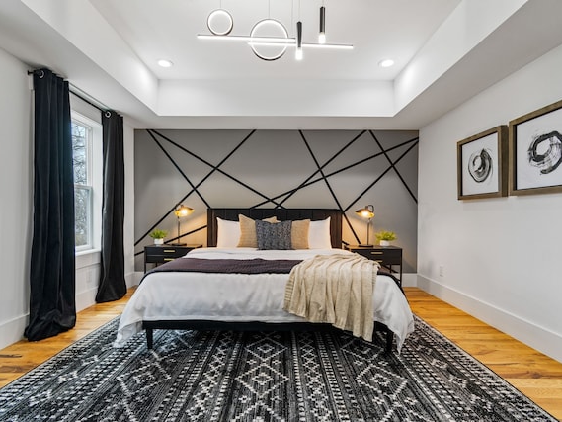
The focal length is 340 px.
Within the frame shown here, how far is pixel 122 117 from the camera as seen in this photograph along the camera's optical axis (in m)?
4.49

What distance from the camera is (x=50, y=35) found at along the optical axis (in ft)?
8.00

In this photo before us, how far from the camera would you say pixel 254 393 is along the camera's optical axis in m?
2.05

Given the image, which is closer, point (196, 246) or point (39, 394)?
point (39, 394)

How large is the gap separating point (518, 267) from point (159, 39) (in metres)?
3.94

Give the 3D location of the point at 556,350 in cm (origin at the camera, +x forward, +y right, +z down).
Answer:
(262, 206, 104)

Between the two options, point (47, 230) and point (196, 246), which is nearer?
point (47, 230)

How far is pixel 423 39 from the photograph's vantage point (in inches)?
133

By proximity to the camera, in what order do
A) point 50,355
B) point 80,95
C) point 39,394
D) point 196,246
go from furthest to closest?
point 196,246 > point 80,95 > point 50,355 > point 39,394

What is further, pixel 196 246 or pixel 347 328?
pixel 196 246

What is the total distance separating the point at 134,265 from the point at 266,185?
2.34 metres

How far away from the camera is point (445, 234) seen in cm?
439

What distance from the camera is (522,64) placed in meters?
2.95

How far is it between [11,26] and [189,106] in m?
2.13

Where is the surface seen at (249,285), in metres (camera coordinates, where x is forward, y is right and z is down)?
(2.71, -0.25, 0.59)

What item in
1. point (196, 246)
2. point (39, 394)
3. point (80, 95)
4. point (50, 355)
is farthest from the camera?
point (196, 246)

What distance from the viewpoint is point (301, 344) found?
2.82 m

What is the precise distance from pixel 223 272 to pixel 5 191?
188cm

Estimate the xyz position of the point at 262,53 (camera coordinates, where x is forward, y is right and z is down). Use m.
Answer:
(3.61, -0.20, -1.65)

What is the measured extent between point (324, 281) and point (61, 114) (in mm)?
2863

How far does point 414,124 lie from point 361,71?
123 centimetres

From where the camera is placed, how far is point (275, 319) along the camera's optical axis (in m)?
2.70

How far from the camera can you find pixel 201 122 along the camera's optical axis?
4.68 meters
